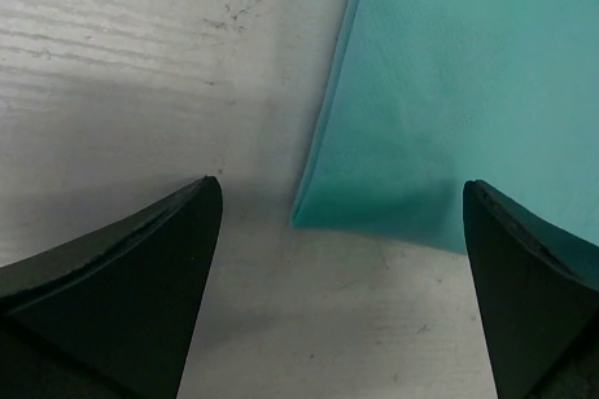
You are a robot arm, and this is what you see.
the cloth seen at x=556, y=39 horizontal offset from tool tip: 8.4 centimeters right
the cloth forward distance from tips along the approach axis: 8.0 centimeters
